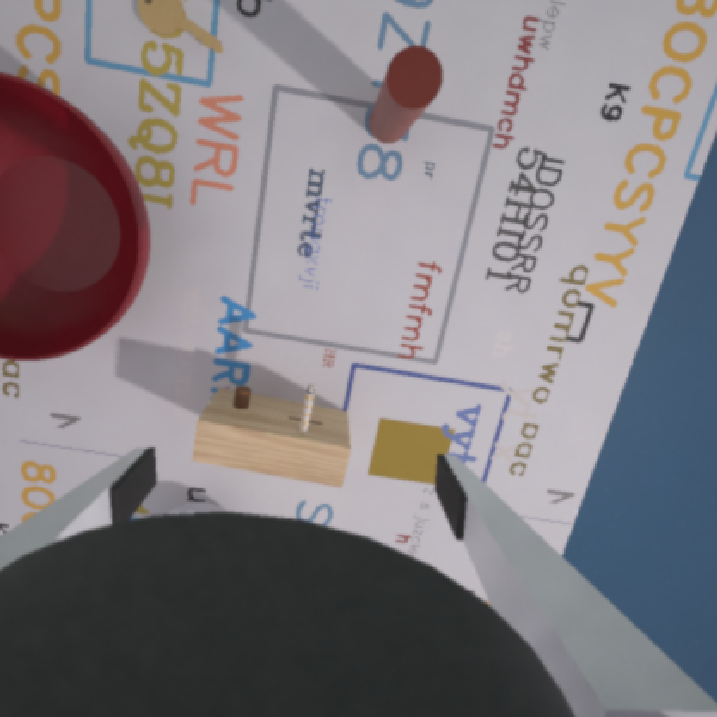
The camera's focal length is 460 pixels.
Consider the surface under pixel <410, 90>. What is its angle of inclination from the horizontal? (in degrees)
0°

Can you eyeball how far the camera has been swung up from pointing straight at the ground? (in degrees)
17°

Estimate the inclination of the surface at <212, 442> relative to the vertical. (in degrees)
90°

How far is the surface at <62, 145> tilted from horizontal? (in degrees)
36°

